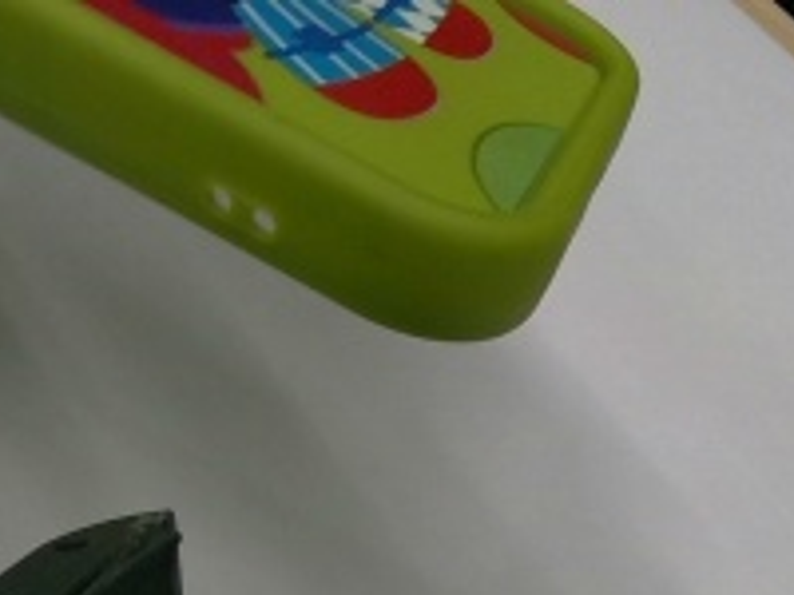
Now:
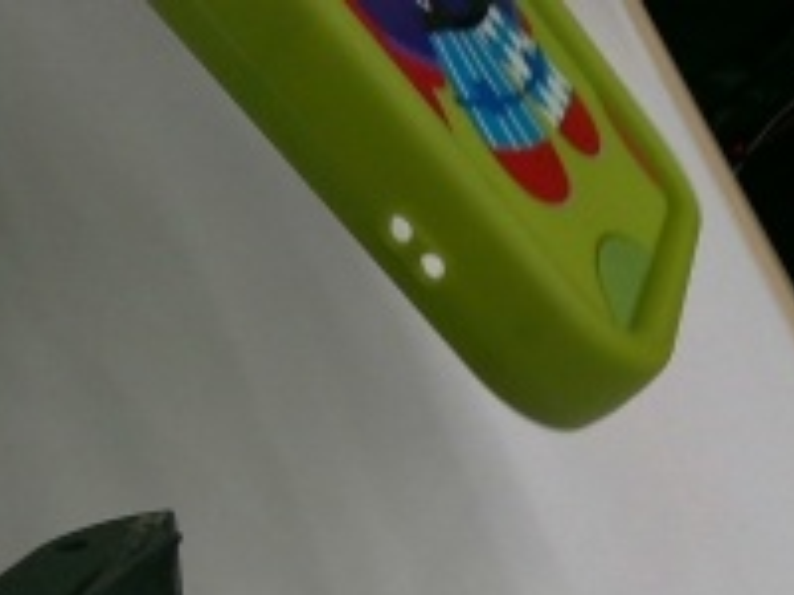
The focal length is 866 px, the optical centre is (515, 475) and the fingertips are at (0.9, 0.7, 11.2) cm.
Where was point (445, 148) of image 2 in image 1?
[222, 103]
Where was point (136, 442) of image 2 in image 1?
[182, 470]
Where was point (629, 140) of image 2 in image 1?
[536, 26]
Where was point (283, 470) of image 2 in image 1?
[329, 465]
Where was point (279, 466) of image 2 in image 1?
[325, 462]
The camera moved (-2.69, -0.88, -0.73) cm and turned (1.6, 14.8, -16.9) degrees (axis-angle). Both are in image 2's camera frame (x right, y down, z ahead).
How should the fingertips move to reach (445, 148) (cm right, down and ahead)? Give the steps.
Same point in image 1: (222, 103)
Lens distortion: small
Corrected for the turn = (222, 103) rotated by (-1.6, -14.8, 16.9) degrees = (90, -19)
Parallax in x = 90 - 445 = -355 px
Pixels from centre = 90 - 515 = -425 px
Depth = (focal length * move right - pixels from centre * move ahead) / parallax = (866 * (-2.69) - (-425) * (-0.73)) / (-355) = (-2329.54 - 310.25) / (-355) = -2639.79 / (-355) = 7.4 cm
Right of the camera = (x - centre x) * depth / focal length = (445 - 515) * 7.4 / 866 = -0.6 cm
Down from the camera = (y - centre y) * depth / focal length = (148 - 475) * 7.4 / 866 = -2.8 cm
From the fingertips = (right, down, depth) - fingertips = (-0.6, -2.8, 7.4) - (0.9, 0.7, 11.2) = (-1.5, -3.5, -3.8) cm
If I closed now, would that point be between the fingertips? no
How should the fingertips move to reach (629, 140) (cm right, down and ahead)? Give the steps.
Same point in image 1: (536, 26)
Lens distortion: small
Corrected for the turn = (536, 26) rotated by (-1.6, -14.8, 16.9) degrees = (441, 45)
Parallax in x = 441 - 629 = -188 px
Pixels from centre = 441 - 515 = -74 px
Depth = (focal length * move right - pixels from centre * move ahead) / parallax = (866 * (-2.69) - (-74) * (-0.73)) / (-188) = (-2329.54 - 54.02) / (-188) = -2383.56 / (-188) = 12.7 cm
Right of the camera = (x - centre x) * depth / focal length = (629 - 515) * 12.7 / 866 = 1.7 cm
Down from the camera = (y - centre y) * depth / focal length = (140 - 475) * 12.7 / 866 = -4.9 cm
From the fingertips = (right, down, depth) - fingertips = (1.7, -4.9, 12.7) - (0.9, 0.7, 11.2) = (0.8, -5.6, 1.5) cm
If I closed now, would that point be between the fingertips? no
